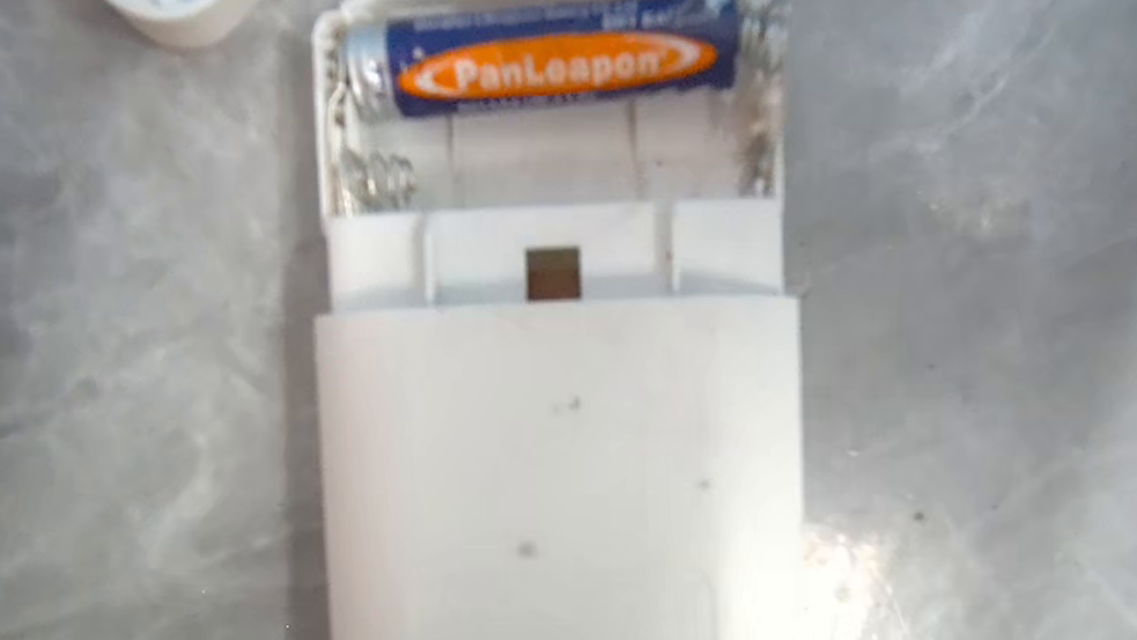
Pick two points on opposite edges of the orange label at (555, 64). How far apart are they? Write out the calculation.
Physical span ≈ 3.6 cm
Edge pixels: (401, 73), (716, 56)
Span in the image = √((716 - 401)² + (73 - 56)²) = 315 px
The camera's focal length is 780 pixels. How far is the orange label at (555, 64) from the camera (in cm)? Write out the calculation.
Depth = focal length × physical span / span in the image = 780 × 3.6 / 315 = 8.9 cm
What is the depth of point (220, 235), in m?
0.095
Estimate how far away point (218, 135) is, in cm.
9.4
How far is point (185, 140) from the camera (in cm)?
9.4
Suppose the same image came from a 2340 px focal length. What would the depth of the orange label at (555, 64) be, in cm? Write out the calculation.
Depth = focal length × physical span / span in the image = 2340 × 3.6 / 315 = 26.7 cm
